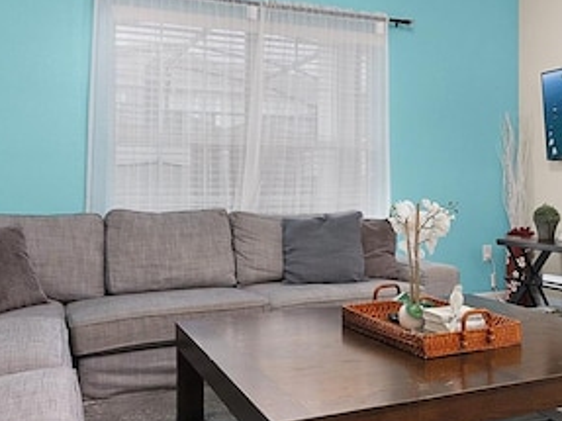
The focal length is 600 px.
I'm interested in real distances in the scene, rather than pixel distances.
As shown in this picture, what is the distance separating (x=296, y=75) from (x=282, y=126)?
351 millimetres

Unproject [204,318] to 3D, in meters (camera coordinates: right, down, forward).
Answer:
(-0.32, 0.45, 2.48)

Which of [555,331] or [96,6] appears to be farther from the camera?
[96,6]

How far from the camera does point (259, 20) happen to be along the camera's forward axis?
12.4ft

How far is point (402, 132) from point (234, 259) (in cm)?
167

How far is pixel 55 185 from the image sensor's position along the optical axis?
3.43 metres

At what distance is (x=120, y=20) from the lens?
3487 mm

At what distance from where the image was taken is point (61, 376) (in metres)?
1.71

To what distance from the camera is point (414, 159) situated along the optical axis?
4304 millimetres

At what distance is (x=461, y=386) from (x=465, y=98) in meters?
3.36

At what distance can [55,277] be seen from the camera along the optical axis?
2981 millimetres

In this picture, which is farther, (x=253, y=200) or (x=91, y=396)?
(x=253, y=200)

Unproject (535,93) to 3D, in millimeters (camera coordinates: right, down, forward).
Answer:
(1949, -901, 4507)

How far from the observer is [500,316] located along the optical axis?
2.08 metres

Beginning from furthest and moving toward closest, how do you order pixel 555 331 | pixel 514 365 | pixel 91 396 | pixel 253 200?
pixel 253 200, pixel 91 396, pixel 555 331, pixel 514 365

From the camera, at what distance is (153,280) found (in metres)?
3.11

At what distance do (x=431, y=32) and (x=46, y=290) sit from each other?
10.3 feet

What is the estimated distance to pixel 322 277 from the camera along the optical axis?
3339mm

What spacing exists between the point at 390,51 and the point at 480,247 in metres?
1.64

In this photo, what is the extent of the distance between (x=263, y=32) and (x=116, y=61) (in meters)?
0.94

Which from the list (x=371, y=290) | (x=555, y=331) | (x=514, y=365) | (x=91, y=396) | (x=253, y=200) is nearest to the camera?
(x=514, y=365)

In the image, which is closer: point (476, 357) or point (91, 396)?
point (476, 357)

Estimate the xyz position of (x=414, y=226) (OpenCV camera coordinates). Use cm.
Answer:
(44, 5, 193)
